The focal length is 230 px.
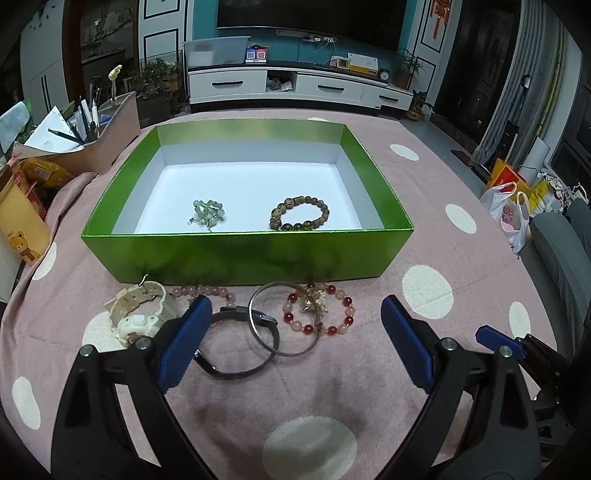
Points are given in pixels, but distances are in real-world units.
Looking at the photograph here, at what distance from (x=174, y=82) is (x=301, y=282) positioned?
1.913 m

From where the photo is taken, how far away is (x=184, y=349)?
0.248ft

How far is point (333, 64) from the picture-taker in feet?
5.376

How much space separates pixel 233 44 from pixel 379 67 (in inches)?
56.77

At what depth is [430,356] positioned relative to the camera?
0.206ft

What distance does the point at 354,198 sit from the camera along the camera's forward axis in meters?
0.282

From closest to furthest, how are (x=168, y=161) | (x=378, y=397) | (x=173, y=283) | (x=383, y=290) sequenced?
(x=378, y=397), (x=173, y=283), (x=383, y=290), (x=168, y=161)

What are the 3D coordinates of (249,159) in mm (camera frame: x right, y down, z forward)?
(-68, -111, 320)

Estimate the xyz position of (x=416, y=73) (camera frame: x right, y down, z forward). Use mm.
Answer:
(1320, -1757, 1757)

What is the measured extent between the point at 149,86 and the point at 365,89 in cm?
182.1

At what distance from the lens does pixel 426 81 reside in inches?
72.72

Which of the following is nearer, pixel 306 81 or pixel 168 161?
pixel 168 161

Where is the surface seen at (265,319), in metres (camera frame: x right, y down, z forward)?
(-0.023, 0.067, 0.167)

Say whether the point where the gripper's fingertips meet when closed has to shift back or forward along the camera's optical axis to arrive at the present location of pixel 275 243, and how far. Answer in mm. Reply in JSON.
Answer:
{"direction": "forward", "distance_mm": 25}

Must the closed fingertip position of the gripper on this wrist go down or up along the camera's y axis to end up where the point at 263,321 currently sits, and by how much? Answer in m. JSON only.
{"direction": "down", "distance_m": 0.034}

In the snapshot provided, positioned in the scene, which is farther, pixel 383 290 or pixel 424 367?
pixel 383 290

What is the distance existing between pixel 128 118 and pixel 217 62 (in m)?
1.423

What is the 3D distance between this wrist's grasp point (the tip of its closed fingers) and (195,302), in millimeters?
57

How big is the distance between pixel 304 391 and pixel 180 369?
115 mm

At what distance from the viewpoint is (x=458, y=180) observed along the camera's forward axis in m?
0.407

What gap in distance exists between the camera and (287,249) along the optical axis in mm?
163

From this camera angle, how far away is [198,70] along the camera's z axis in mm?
1233

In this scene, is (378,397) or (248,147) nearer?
(378,397)

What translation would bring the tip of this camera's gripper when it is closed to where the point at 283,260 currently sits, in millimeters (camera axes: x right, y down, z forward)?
(-9, -15, 43)

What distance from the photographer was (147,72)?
1.141 metres

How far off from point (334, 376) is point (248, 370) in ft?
0.222

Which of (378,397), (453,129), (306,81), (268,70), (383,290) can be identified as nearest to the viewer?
(378,397)
